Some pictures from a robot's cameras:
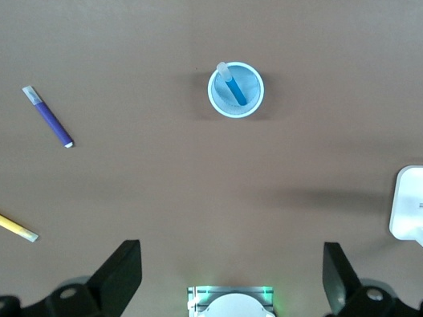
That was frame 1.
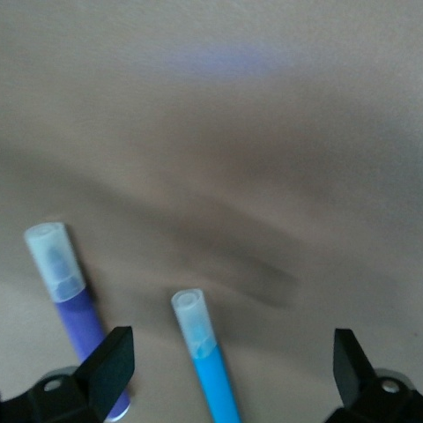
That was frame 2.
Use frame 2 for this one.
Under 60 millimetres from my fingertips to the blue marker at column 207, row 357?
Yes
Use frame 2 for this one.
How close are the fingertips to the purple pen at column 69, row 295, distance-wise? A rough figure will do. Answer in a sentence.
The gap from the gripper tips to the purple pen at column 69, row 295 is around 84 millimetres.
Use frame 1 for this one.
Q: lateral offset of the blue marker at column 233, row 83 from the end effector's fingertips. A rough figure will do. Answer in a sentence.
Relative to the jaws, the side-to-side position of the blue marker at column 233, row 83 is 23 millimetres left.
